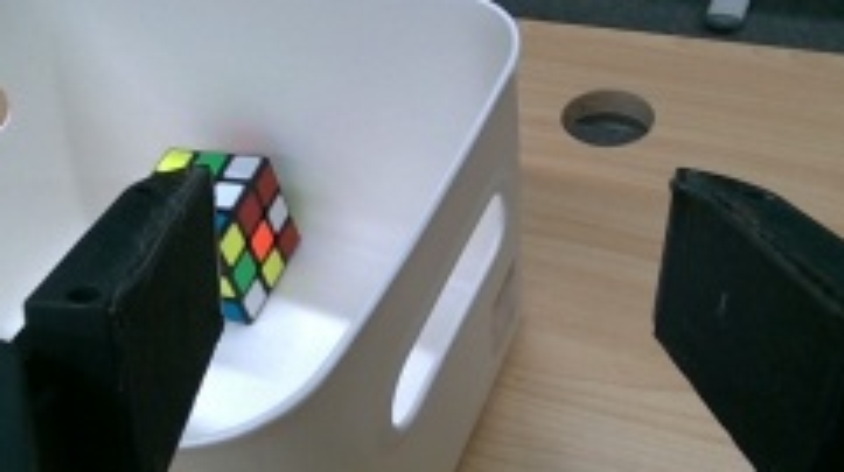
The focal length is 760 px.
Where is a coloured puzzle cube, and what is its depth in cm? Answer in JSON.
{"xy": [257, 236], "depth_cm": 34.5}
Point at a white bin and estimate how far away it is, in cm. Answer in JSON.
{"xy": [334, 75], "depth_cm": 31.5}
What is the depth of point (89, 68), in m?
0.379
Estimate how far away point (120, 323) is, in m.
0.069
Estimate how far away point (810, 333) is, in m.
0.072
